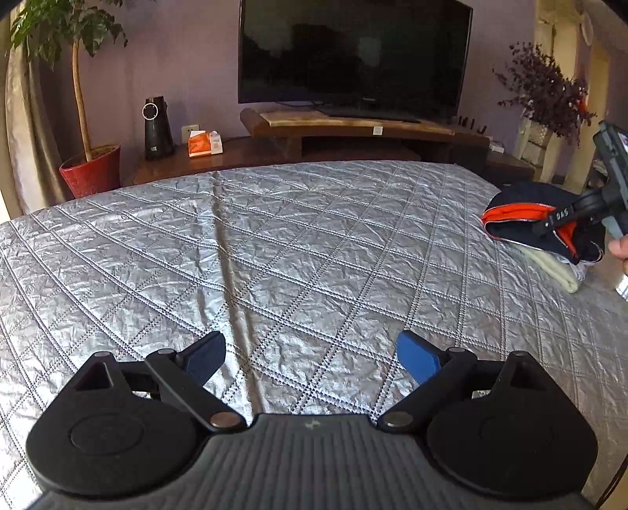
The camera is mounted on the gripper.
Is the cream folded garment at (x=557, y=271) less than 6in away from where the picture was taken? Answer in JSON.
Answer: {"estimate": false}
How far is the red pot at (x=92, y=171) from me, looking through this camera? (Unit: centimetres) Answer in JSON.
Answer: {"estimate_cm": 65.6}
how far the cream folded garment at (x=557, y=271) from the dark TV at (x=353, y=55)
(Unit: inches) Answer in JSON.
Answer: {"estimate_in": 37.0}
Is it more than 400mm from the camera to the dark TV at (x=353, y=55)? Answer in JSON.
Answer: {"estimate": true}
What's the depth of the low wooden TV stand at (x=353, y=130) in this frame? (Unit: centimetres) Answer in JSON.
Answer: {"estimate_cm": 88.1}
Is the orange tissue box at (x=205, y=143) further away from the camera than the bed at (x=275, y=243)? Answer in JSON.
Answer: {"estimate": true}
